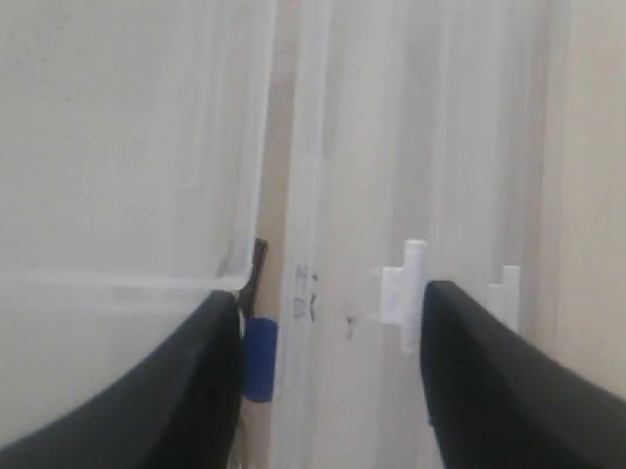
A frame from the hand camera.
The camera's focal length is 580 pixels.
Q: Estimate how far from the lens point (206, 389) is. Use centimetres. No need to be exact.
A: approximately 9 centimetres
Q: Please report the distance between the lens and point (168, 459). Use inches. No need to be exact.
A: approximately 3 inches
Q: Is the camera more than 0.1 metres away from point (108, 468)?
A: no
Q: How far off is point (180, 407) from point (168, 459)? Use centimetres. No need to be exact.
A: approximately 1 centimetre
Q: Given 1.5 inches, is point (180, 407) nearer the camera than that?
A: no
